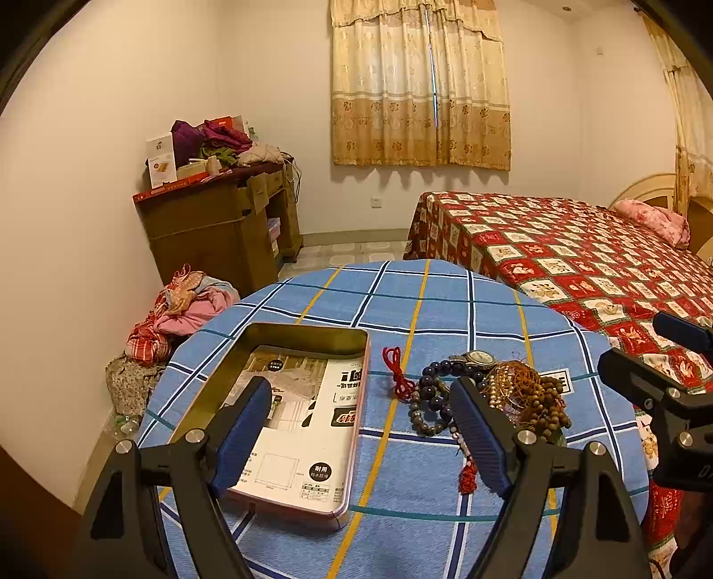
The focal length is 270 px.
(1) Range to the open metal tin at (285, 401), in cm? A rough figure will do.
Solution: That's 27 centimeters.
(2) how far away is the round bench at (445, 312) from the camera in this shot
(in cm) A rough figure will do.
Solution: Approximately 38 centimeters.
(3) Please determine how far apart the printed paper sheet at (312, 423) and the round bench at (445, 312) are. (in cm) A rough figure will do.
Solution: It's about 24 centimeters.
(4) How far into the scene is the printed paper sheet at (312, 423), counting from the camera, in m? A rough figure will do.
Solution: I'd estimate 0.25 meters.
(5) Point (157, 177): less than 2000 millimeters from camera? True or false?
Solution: True.
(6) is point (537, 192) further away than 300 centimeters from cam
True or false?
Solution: False.
